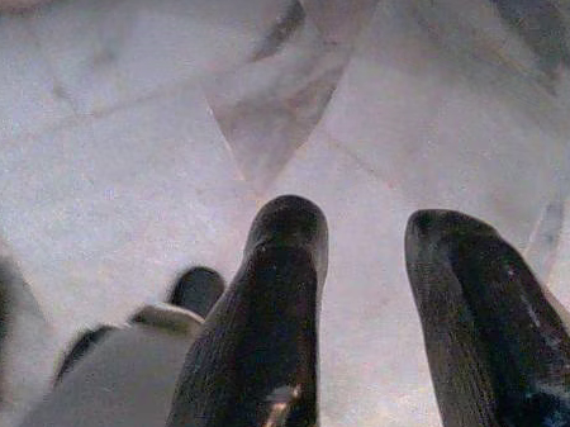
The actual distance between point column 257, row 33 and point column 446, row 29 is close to 24.2cm.
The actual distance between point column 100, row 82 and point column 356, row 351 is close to 44.6cm.
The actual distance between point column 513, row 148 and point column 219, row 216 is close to 37.8cm.
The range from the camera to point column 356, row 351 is 62.4cm.
